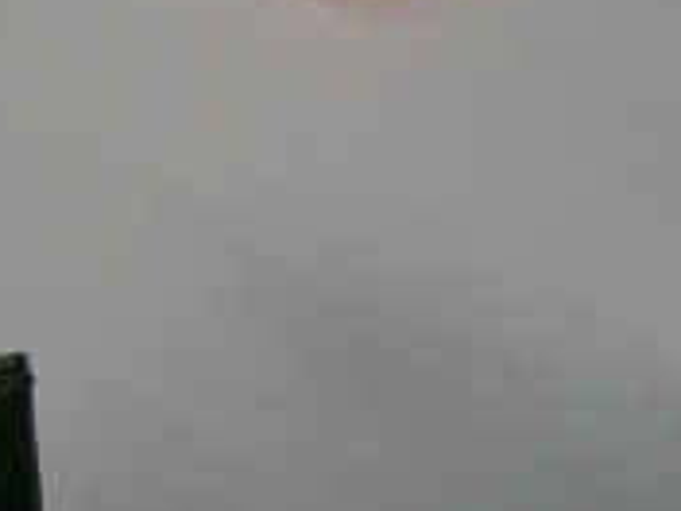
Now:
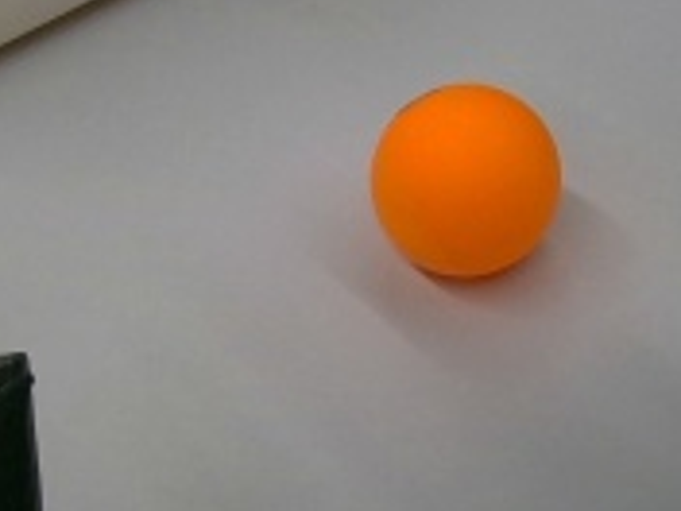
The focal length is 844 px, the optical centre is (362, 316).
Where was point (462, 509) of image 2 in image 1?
[380, 98]
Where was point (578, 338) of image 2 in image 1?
[466, 0]
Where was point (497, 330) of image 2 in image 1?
[402, 0]
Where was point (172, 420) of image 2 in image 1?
[145, 66]
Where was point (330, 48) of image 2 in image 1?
out of view
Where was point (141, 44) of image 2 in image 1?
out of view
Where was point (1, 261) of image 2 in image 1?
out of view
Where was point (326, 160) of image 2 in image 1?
out of view
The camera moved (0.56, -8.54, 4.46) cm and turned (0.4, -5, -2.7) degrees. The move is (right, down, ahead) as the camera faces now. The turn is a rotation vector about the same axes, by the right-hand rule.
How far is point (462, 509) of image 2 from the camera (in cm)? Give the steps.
Match in image 1: (380, 98)
Lens distortion: small
With the camera's turn undone = (380, 98) rotated by (-0.4, 5, 2.7) degrees = (464, 106)
Disparity in y = 106 - 509 = -403 px
Pixels from centre = 106 - 316 = -210 px
Depth = (focal length × move down - pixels from centre × move ahead) / disparity = (844 × (-8.54) - (-210) × 4.46) / (-403) = (-7207.76 - (-936.6)) / (-403) = -6271.16 / (-403) = 15.6 cm
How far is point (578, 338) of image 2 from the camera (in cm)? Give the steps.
Match in image 1: (466, 0)
Lens distortion: small
With the camera's turn undone = (466, 0) rotated by (-0.4, 5, 2.7) degrees = (556, 9)
Disparity in y = 9 - 338 = -329 px
Pixels from centre = 9 - 316 = -307 px
Depth = (focal length × move down - pixels from centre × move ahead) / disparity = (844 × (-8.54) - (-307) × 4.46) / (-329) = (-7207.76 - (-1369.22)) / (-329) = -5838.54 / (-329) = 17.7 cm
